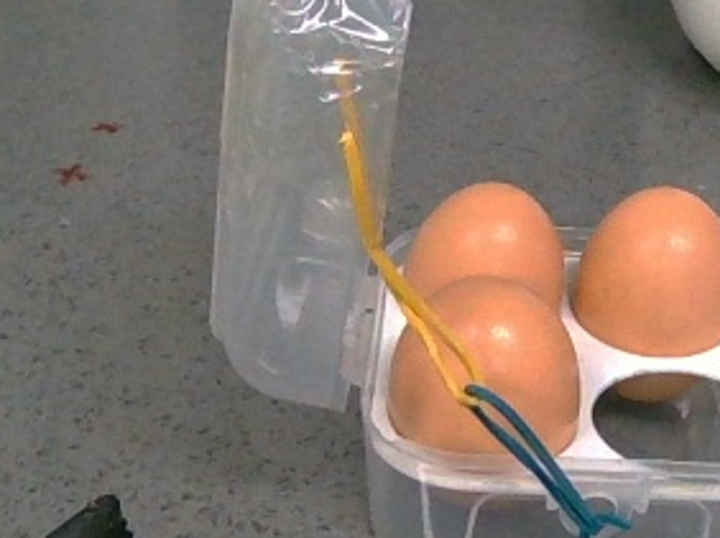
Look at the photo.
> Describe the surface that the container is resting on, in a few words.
A gray speckled surface
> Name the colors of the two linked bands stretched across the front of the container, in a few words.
Yellow and teal
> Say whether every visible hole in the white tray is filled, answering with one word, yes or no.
No
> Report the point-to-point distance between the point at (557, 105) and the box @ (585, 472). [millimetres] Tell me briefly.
The point at (557, 105) and the box @ (585, 472) are 311 mm apart.
